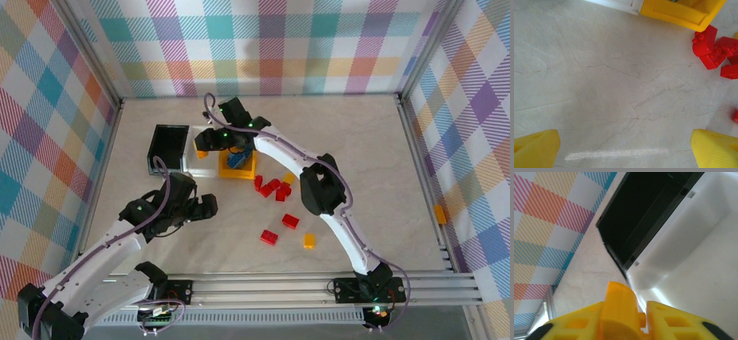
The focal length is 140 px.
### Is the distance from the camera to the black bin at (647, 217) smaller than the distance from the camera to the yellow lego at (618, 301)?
no

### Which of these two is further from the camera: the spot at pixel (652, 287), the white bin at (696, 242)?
The more distant is the spot at pixel (652, 287).

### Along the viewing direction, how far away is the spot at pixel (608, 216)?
23.8 centimetres or so.

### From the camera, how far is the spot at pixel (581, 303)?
37.2 centimetres.

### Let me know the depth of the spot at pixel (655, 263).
I'd say 16.9 centimetres.

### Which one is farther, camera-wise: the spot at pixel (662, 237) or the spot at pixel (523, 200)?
The spot at pixel (523, 200) is further.

